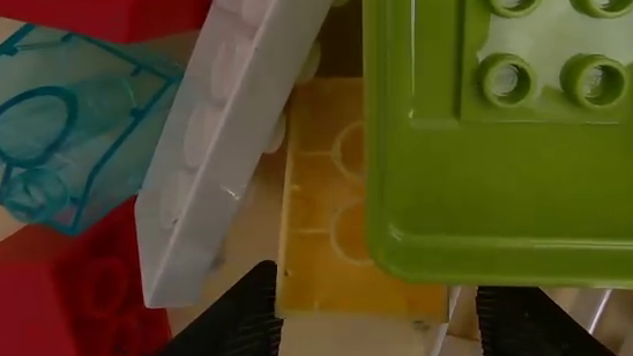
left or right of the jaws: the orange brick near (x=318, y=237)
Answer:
Left
